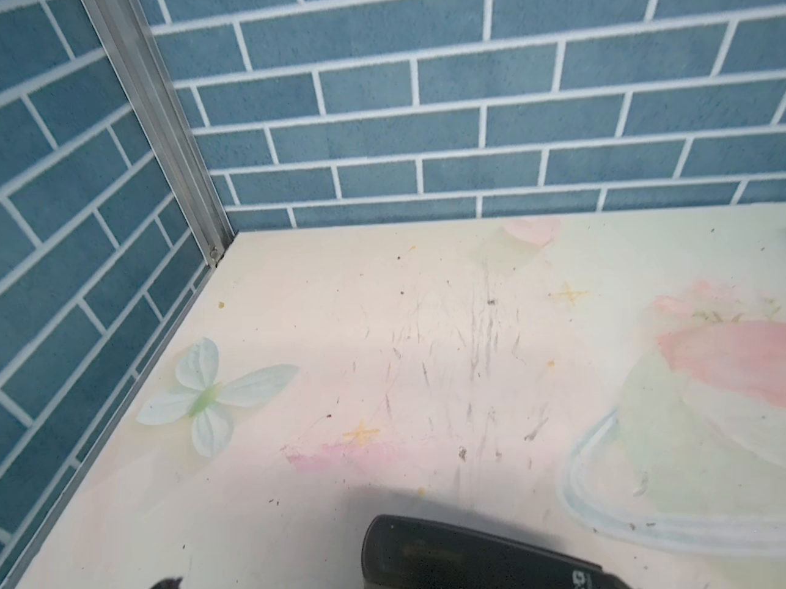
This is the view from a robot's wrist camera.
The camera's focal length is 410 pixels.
With a tolerance of 4.3 centimetres, is the gripper pointed at the black stapler at x=449, y=578? (Y/N)
N

what's the forward distance to the black stapler at x=449, y=578 from the fingertips along the tool axis
4.5 centimetres

